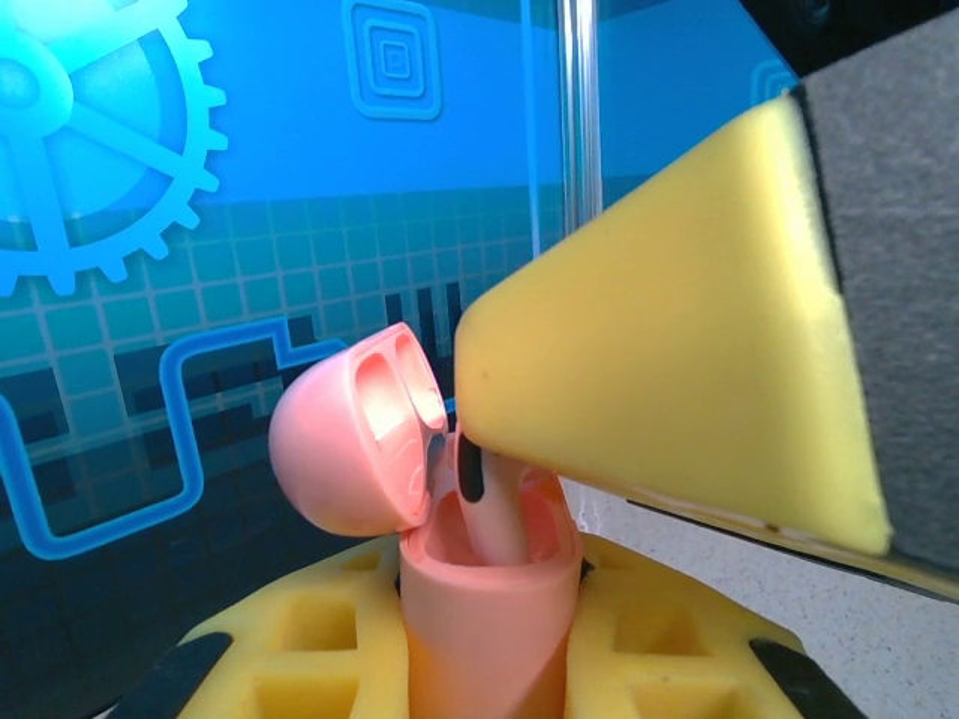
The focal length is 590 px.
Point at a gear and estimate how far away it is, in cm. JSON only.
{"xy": [41, 108], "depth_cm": 41.0}
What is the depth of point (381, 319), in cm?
63.1
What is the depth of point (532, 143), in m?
0.75
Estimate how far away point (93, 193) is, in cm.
43.8
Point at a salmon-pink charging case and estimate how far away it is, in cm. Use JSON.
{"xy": [354, 423], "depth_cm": 5.7}
